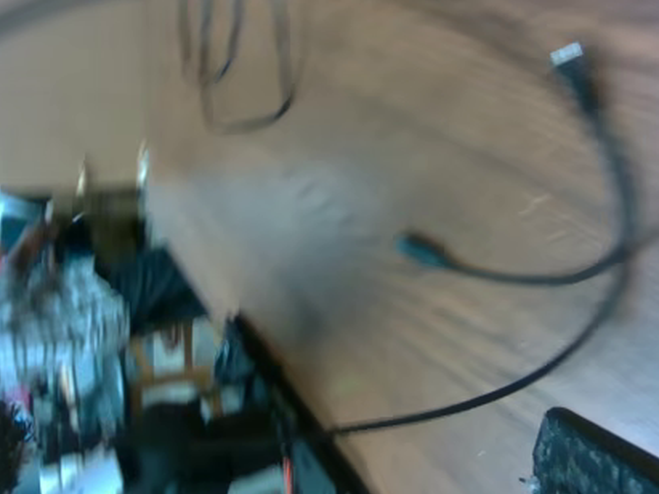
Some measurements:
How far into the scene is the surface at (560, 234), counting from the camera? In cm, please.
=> 26.4
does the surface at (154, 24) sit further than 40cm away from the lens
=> Yep.
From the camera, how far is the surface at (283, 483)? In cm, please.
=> 49.8
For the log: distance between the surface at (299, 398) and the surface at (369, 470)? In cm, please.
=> 10.7
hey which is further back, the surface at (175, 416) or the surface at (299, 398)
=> surface at (299, 398)
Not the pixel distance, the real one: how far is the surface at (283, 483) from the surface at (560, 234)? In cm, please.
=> 36.6
